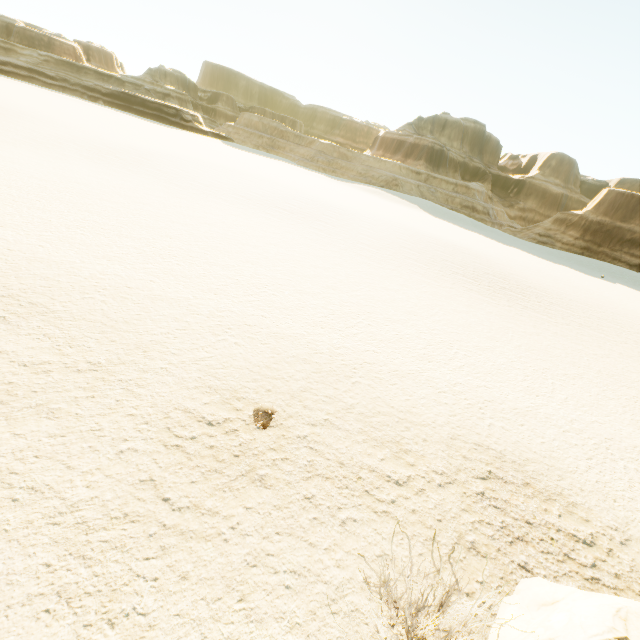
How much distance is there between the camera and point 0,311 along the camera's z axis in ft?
23.3

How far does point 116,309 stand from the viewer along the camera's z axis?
834 cm

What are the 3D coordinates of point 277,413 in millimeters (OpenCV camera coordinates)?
(-892, 1962, 6715)

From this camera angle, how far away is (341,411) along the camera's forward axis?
7305mm

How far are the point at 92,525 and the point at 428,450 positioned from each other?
6025 mm

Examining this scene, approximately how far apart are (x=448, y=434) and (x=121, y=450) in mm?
6751

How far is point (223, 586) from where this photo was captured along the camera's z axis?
3.96 metres

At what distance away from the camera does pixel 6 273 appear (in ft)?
27.6

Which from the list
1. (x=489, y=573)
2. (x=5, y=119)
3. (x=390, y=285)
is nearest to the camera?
(x=489, y=573)

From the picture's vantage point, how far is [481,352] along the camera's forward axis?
1237 cm

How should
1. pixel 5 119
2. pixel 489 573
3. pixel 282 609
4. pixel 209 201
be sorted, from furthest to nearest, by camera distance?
pixel 5 119
pixel 209 201
pixel 489 573
pixel 282 609

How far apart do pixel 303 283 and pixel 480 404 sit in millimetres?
7947

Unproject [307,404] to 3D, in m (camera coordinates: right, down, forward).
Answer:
(-0.28, 1.90, 7.20)

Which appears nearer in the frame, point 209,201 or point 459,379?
point 459,379

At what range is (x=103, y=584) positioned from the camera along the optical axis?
368cm

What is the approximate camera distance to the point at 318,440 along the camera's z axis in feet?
20.9

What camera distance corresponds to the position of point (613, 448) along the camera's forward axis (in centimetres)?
905

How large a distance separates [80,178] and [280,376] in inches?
748

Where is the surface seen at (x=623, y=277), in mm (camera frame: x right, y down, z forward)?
(52816, -7396, 55688)

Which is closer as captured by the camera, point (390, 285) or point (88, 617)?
point (88, 617)

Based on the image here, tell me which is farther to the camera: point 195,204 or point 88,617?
point 195,204

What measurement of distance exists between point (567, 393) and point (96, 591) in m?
13.7

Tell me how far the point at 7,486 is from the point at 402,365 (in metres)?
8.77
